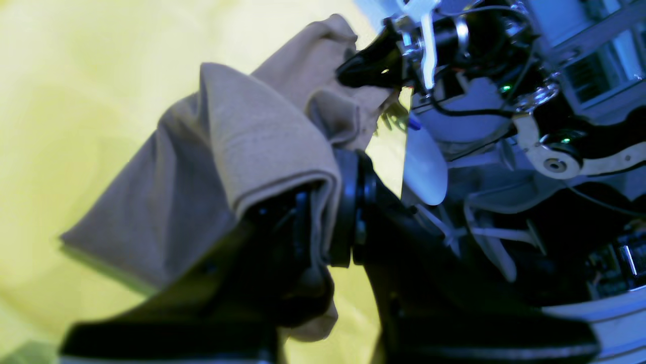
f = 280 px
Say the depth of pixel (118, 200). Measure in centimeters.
15.1

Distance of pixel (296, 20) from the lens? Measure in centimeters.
37.5

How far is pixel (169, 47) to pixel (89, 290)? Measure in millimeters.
179

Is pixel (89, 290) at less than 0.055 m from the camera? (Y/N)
N.

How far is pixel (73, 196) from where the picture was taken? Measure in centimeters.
14.1

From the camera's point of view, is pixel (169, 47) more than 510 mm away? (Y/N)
N.

